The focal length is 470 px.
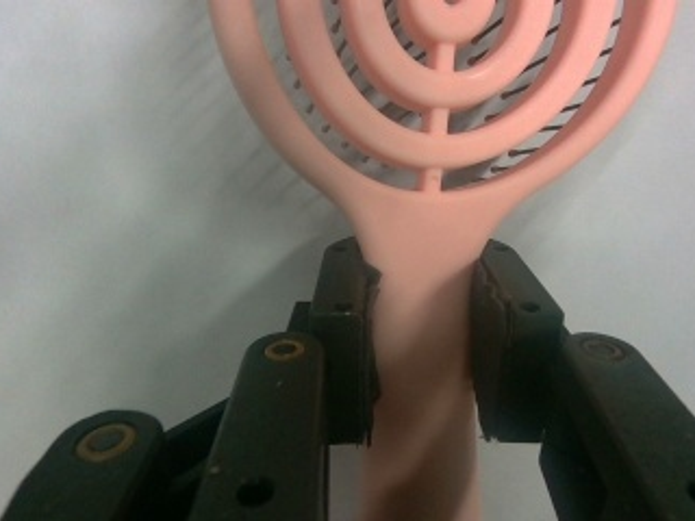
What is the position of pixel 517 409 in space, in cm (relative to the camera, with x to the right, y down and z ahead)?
(2.6, 2.2, 6.9)

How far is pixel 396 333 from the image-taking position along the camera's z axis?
0.260 ft

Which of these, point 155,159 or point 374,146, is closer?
point 374,146

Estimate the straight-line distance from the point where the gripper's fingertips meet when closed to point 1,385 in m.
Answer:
0.10

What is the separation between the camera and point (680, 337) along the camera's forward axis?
110mm

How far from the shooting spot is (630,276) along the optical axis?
0.11 meters

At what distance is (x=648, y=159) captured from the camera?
0.11 metres

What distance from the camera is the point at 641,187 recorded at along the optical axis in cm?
10.7

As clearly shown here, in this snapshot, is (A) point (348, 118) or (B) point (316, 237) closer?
(A) point (348, 118)

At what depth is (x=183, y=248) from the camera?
11.0cm

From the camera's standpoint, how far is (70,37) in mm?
106

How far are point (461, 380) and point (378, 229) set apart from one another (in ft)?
0.10

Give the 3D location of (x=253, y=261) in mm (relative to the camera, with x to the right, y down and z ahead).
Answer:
(-22, 0, 110)

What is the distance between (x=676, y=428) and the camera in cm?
5.2

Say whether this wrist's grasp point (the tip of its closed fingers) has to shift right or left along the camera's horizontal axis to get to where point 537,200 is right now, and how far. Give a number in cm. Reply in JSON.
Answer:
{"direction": "right", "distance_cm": 2.9}

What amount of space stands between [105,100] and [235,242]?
0.139 ft

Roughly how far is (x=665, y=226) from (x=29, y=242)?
148 millimetres

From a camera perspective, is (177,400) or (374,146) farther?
(177,400)

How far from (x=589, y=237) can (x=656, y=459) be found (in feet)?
0.23

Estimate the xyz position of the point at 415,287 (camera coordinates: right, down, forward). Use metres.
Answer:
(0.011, 0.005, 0.078)

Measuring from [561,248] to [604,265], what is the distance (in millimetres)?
12

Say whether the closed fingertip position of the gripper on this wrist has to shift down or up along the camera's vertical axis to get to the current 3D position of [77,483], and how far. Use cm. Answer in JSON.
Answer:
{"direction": "down", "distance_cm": 1.7}

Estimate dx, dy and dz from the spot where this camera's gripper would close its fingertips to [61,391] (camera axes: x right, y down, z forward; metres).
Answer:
(-0.082, 0.023, 0.001)

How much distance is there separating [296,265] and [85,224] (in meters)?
0.05

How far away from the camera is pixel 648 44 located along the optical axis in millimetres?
74
